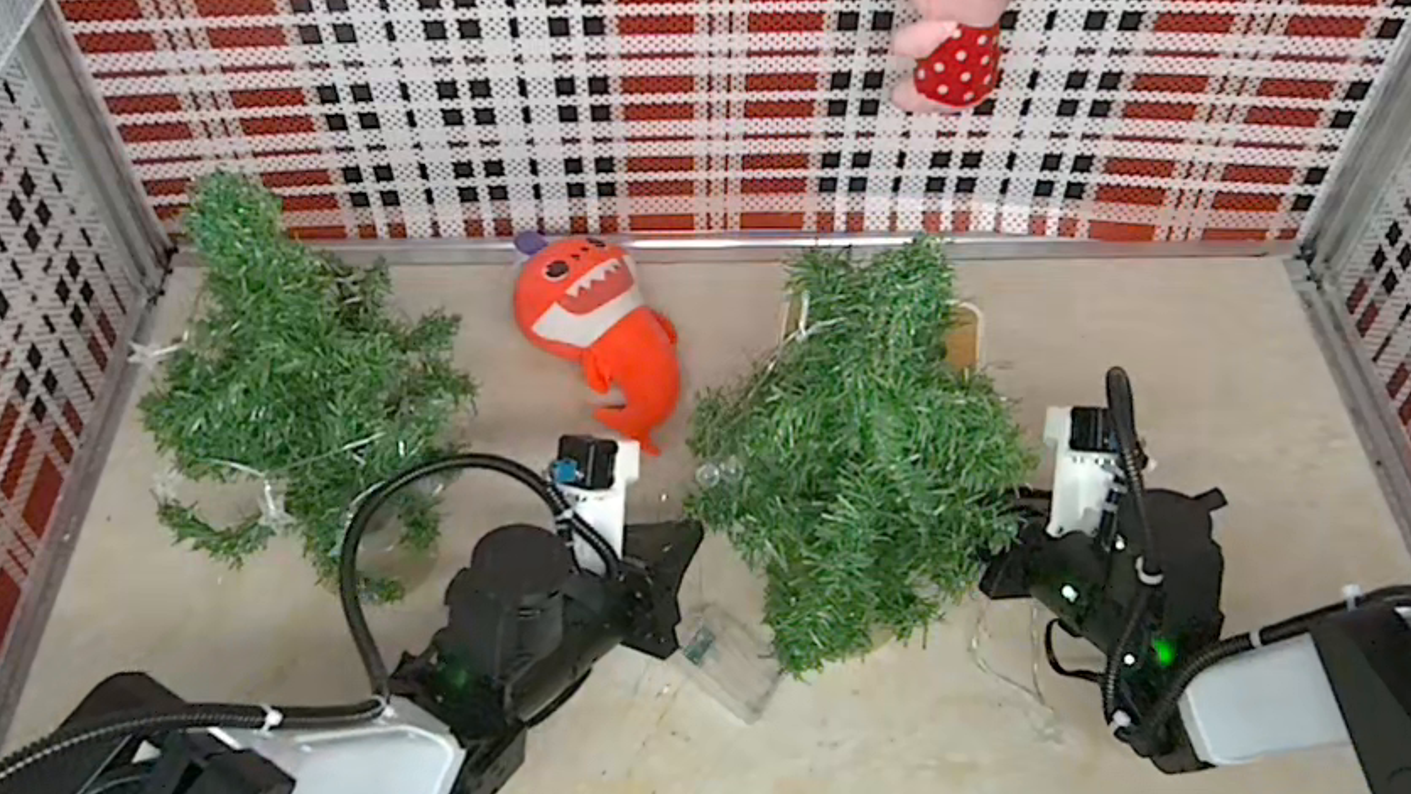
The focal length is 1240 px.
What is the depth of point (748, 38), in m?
1.11
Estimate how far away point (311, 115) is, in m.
1.17
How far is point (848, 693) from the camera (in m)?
0.94
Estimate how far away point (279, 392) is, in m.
0.82
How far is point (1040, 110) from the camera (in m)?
1.18
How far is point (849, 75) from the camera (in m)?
1.15
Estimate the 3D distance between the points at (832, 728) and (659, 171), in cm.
58.6
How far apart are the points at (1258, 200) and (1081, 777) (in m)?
0.65
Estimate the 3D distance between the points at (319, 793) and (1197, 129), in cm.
99.8
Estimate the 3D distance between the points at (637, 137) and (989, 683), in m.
0.60
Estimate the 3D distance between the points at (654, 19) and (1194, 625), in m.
0.67
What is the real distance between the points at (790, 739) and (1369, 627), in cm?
47.0
